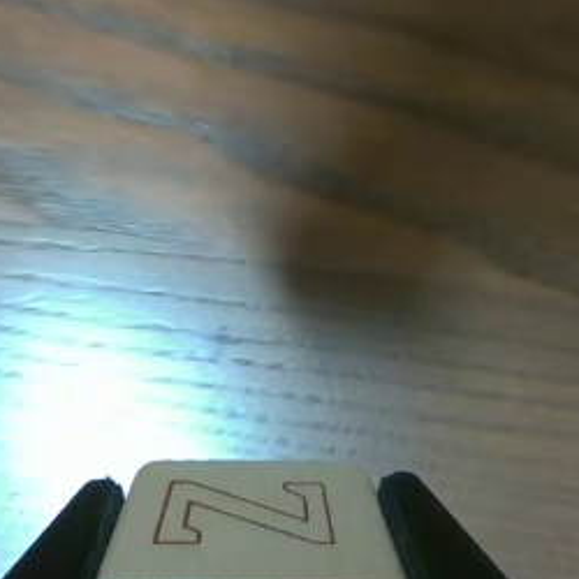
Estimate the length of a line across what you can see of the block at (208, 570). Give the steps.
True size ≈ 2.9 cm
Edge pixels: (100, 570), (401, 570)
Size in the image = 401 - 100 = 301 px
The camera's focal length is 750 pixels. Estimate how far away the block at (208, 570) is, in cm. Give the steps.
Distance from the camera = focal length × true size / size in the image = 750 × 2.9 / 301 = 7.2 cm
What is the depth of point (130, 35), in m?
0.131
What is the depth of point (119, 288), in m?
0.141
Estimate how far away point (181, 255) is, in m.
0.139
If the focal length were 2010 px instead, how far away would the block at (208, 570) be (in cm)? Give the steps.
Distance from the camera = focal length × true size / size in the image = 2010 × 2.9 / 301 = 19.4 cm
